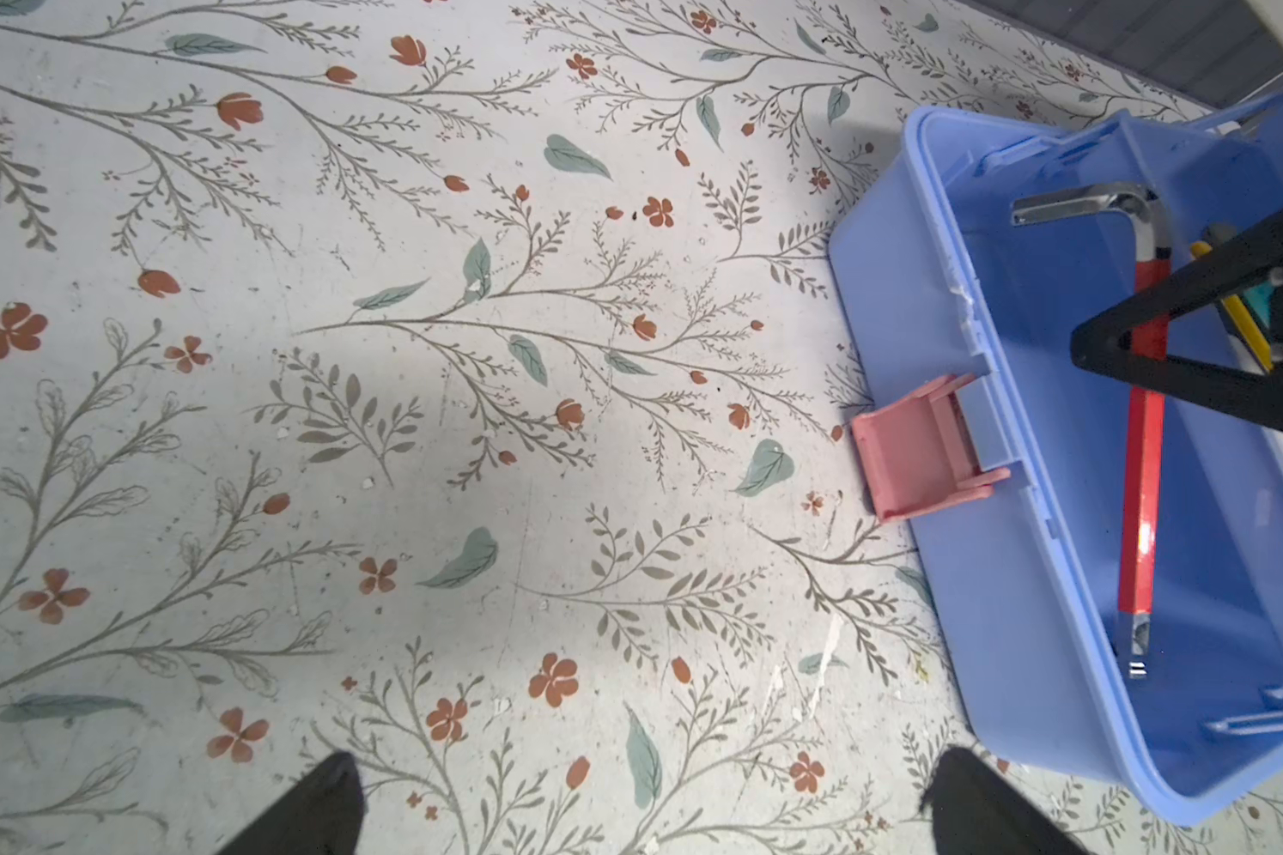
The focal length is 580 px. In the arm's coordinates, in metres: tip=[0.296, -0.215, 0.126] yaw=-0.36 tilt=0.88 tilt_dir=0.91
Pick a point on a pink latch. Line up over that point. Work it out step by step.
Pink latch: at (923, 476)
Where the gripper would land: (527, 735)
Gap right in the picture ~ 0.159 m
Gap up in the picture ~ 0.092 m
Picture right, in the arm's axes = (cos(yaw), sin(yaw)) = (cos(-0.36), sin(-0.36)) = (0.936, -0.352)
Picture up, in the arm's axes = (-sin(yaw), cos(yaw)) = (0.352, 0.936)
Move = gap right * picture right + gap up * picture up = 0.159 * (0.936, -0.352) + 0.092 * (0.352, 0.936) = (0.181, 0.030) m
Target = tip + move = (0.296, -0.215) + (0.181, 0.030) = (0.477, -0.185) m
Distance to move = sqrt(0.181**2 + 0.030**2) = 0.183 m
Lined up to begin with (within 0.02 m)? 0.183 >= 0.02, so no
